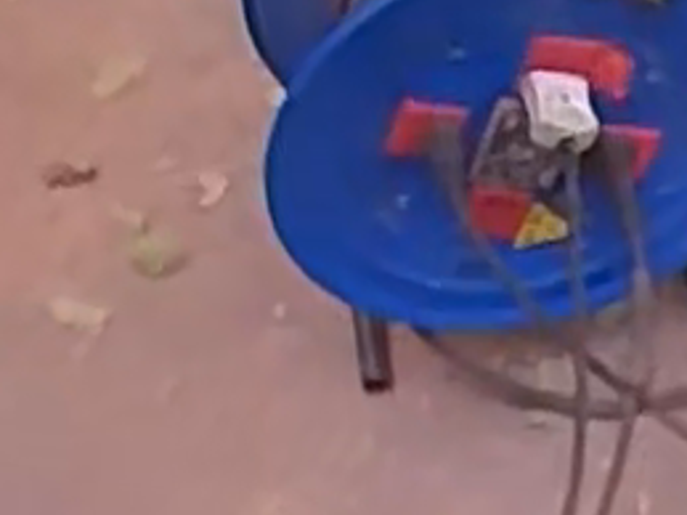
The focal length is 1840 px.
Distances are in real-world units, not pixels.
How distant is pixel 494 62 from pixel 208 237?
39.3 cm

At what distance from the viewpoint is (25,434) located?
1283 millimetres

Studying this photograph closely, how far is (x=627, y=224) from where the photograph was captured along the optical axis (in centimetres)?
110.7

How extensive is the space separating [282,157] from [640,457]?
0.943 feet

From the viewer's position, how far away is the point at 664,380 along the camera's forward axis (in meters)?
1.182

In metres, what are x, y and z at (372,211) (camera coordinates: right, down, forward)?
(0.018, -0.028, 1.115)

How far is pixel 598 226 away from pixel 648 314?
0.390 ft

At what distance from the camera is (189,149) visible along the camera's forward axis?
4.627 ft

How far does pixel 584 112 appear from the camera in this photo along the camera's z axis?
40.25 inches

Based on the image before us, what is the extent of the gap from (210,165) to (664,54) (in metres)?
0.471

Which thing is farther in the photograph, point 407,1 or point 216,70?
point 216,70

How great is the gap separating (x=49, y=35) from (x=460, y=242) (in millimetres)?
616

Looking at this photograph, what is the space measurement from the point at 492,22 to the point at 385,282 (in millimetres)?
222

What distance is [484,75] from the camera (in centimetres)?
103.5

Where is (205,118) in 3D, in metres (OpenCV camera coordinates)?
(-0.105, -0.107, 1.410)

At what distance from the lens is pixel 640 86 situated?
1.049 m

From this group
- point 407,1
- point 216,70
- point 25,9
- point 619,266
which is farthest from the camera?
point 25,9

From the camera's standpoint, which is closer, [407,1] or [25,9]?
[407,1]

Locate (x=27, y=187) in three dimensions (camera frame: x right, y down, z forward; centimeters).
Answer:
(-24.9, -5.6, 146.6)

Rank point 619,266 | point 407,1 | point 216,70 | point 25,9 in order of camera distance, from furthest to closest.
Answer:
point 25,9 → point 216,70 → point 619,266 → point 407,1

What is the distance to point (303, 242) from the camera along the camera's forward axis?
116.5cm

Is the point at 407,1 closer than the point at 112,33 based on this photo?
Yes

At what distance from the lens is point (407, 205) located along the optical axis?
3.623 ft
